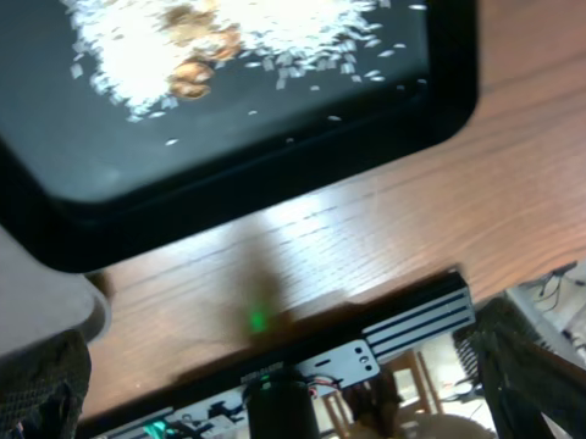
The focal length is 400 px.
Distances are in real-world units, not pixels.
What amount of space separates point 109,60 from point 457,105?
196 mm

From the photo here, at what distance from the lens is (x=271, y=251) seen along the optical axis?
31.5 cm

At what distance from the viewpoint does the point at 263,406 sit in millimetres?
362

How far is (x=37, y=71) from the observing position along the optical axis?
201mm

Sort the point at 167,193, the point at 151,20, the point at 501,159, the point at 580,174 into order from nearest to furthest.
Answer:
the point at 151,20 < the point at 167,193 < the point at 501,159 < the point at 580,174

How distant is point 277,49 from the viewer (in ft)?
0.716

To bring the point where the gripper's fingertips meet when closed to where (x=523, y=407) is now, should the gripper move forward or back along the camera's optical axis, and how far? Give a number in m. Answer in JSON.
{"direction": "back", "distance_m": 0.018}

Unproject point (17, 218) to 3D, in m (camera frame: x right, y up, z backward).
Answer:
(-0.158, 0.000, -0.219)

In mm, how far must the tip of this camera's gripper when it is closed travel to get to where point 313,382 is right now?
295

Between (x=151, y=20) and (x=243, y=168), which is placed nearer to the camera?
(x=151, y=20)

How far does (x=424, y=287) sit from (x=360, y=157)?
0.188 meters

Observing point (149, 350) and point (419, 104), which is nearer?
point (419, 104)

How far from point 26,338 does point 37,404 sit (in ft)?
0.997

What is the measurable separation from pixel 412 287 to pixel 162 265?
0.226 meters

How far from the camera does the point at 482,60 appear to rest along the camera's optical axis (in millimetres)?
250

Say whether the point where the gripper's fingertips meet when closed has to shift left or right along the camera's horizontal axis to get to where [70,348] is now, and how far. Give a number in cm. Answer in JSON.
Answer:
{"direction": "left", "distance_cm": 4.6}

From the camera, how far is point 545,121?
0.289 m

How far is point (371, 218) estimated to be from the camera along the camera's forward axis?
0.313 meters

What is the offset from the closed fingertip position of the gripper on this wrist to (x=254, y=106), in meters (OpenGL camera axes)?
(-0.019, 0.102, -0.142)

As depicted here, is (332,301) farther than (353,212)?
Yes

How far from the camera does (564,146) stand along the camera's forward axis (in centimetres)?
30.7

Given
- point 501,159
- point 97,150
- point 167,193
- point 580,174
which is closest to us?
point 97,150

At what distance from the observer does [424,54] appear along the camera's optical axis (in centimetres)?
23.7

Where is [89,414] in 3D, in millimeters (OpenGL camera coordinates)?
(-213, -204, -403)

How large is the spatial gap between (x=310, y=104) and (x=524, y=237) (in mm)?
246

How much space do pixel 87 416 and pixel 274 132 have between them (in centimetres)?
36.7

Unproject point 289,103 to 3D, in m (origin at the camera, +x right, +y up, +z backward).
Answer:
(-0.002, 0.071, -0.240)
